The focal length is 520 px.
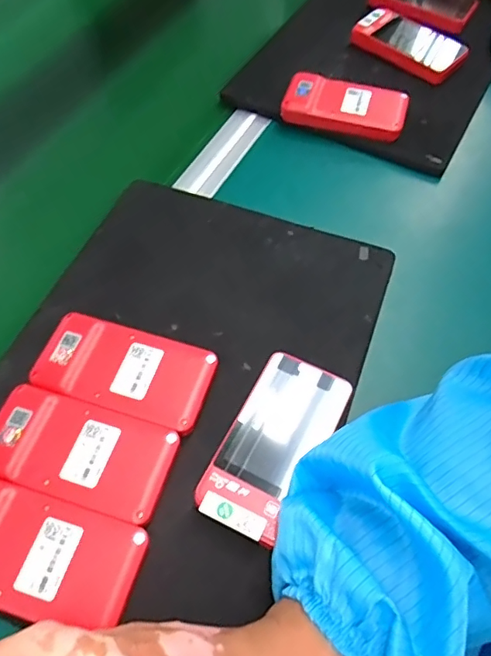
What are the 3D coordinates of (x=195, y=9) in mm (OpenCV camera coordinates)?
(-120, -763, 1238)

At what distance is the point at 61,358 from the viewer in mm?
358

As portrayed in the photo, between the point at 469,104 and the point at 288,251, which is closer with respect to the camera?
the point at 288,251

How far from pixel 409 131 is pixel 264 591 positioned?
1.427 ft

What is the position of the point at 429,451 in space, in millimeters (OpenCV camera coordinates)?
(102, 69, 287)

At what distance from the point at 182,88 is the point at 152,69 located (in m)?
0.094

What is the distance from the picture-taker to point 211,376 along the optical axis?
0.361m

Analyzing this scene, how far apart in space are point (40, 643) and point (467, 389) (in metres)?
0.256

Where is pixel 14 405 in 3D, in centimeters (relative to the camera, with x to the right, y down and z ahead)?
(-15.3, 5.1, 34.1)

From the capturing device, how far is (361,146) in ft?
1.672

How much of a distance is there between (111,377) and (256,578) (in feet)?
0.522

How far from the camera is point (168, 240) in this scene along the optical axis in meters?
0.445

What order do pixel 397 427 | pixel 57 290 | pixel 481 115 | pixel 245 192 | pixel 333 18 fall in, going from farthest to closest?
pixel 333 18 → pixel 481 115 → pixel 245 192 → pixel 57 290 → pixel 397 427

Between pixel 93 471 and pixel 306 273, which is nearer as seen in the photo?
pixel 93 471

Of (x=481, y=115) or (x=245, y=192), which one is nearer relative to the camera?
(x=245, y=192)

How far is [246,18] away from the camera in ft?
5.019

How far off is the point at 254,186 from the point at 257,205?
0.071 feet

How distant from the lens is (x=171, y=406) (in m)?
0.345

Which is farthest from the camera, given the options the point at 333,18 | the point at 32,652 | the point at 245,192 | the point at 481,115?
the point at 333,18

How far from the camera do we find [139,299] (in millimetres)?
410

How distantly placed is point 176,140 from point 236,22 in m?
0.492

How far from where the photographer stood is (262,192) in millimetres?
475

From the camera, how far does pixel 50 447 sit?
1.079 ft
